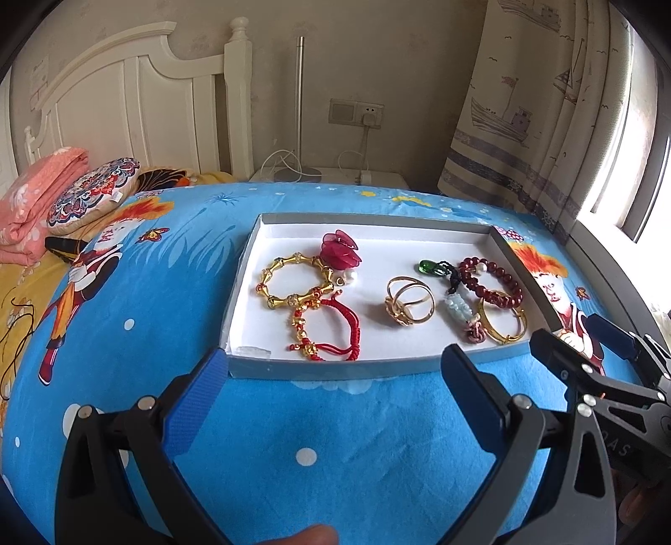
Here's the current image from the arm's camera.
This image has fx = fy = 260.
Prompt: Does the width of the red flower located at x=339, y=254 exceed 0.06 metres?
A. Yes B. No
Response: B

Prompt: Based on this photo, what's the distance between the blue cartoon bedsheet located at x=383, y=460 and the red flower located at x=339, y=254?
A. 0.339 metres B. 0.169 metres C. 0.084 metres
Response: B

